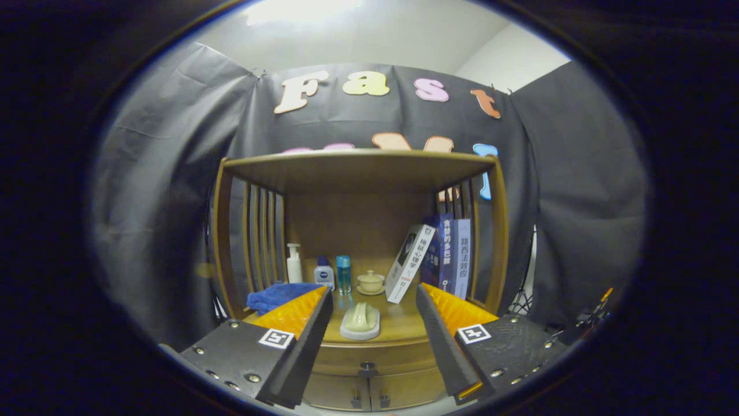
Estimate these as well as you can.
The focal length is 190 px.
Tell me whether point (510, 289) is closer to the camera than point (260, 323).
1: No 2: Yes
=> 1
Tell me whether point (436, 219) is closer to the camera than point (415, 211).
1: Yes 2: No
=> 1
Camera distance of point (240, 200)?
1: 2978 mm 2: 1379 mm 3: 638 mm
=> 3
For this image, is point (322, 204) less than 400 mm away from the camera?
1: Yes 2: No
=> 2
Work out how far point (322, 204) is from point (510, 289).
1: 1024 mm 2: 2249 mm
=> 1
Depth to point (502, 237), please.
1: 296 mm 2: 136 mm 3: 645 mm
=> 1
